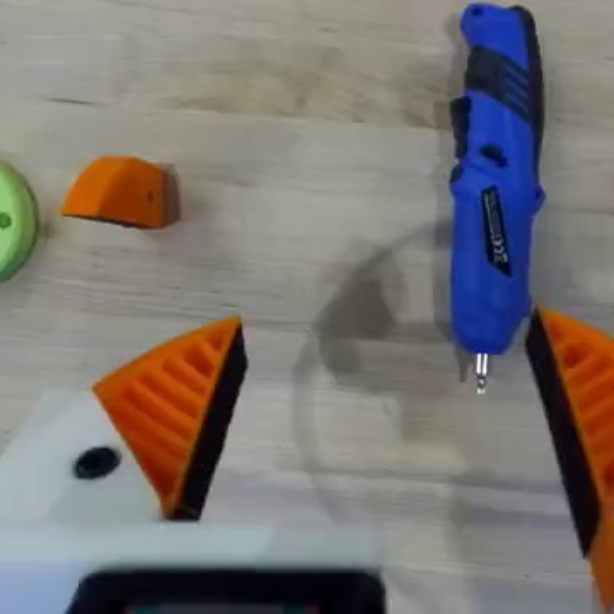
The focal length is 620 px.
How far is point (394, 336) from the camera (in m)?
0.402
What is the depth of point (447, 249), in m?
0.399
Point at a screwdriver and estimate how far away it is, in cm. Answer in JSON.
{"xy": [495, 171], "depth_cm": 35.5}
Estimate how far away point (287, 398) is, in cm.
40.7
